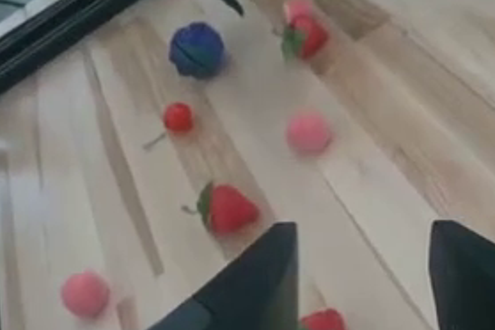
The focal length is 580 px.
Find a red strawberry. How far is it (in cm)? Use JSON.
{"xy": [227, 212], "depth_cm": 40.1}
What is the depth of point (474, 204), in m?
0.355
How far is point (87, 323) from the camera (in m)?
0.416
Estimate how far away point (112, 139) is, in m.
0.540
